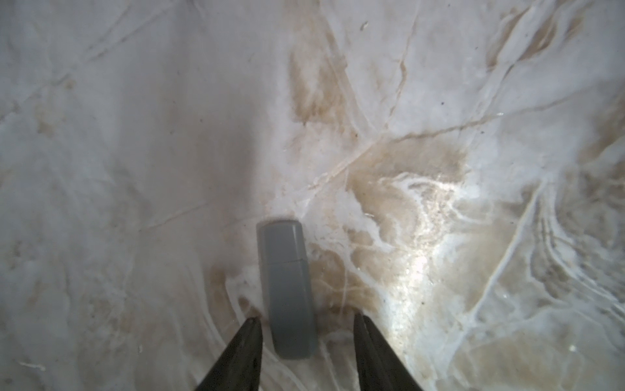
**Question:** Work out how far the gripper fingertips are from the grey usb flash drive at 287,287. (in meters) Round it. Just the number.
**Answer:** 0.02

